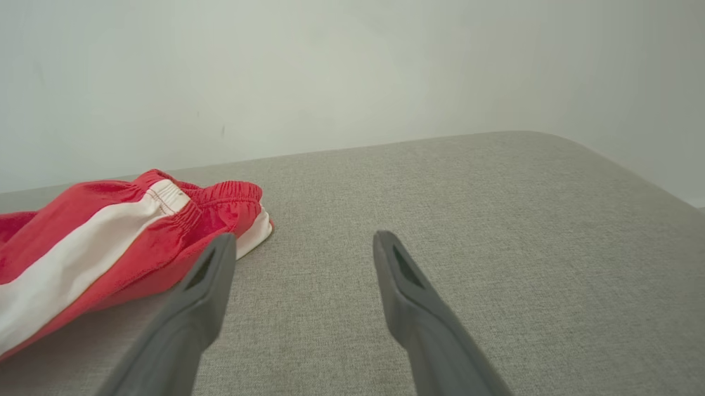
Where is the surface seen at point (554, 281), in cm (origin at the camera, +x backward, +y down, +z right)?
(-23.1, 5.5, 13.1)

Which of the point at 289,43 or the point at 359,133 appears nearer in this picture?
the point at 289,43

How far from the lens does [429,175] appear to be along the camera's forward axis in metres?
0.368

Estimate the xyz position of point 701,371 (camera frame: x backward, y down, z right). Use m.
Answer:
(-0.177, 0.089, 0.181)

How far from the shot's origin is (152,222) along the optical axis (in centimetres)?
19.6

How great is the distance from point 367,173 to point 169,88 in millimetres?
403

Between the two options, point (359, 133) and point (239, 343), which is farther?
point (359, 133)

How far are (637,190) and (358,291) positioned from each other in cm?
29.9

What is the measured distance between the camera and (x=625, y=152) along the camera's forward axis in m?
0.712

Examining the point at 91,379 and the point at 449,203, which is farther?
the point at 449,203

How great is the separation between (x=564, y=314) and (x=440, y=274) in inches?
2.91

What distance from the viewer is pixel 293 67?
0.578 metres

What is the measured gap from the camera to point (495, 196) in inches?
12.80

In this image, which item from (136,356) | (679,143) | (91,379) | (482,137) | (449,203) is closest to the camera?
(136,356)

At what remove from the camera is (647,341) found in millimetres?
192

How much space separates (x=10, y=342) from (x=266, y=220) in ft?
0.548

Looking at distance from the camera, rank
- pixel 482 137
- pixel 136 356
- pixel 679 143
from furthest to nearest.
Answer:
pixel 679 143, pixel 482 137, pixel 136 356

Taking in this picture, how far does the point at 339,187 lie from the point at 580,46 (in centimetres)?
52.6

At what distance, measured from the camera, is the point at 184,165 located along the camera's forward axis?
62.3cm

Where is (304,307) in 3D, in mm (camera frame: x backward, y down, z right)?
(-210, 70, -30)

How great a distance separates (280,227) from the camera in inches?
11.25

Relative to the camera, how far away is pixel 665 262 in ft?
0.815

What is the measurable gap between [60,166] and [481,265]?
2.396 feet
